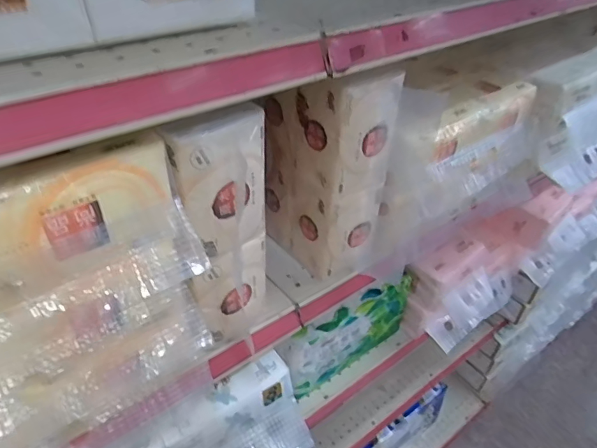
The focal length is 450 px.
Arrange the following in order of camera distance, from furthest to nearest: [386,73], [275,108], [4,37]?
[275,108]
[386,73]
[4,37]

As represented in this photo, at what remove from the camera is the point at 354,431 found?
1.09 metres

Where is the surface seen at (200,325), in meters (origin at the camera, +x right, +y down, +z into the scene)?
(-0.084, 0.087, 0.386)

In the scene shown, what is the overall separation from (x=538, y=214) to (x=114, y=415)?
3.003ft

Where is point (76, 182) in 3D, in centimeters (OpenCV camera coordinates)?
(-14.3, -2.7, 28.9)

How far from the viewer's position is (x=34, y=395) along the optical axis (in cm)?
34.7

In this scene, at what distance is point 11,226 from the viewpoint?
0.28m

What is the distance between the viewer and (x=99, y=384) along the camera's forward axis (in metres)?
0.38

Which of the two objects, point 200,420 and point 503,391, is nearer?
point 200,420

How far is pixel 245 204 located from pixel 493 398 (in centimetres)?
148.1

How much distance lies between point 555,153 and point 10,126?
2.521ft

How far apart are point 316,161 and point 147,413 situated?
30.1cm

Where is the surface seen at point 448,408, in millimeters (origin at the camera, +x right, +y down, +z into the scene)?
(478, 589, 1441)

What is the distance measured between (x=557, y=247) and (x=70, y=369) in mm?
1044

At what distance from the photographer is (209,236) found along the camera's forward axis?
39.6cm

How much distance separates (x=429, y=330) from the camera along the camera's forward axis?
0.90 metres

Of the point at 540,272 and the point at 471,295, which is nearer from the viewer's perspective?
the point at 471,295

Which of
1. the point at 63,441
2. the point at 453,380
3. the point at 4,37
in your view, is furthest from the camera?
the point at 453,380

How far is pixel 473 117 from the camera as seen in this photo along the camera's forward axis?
0.59m

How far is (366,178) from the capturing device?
0.50 metres

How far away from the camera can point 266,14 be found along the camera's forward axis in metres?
0.37

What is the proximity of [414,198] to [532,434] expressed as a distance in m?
1.49

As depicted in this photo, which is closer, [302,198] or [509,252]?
[302,198]
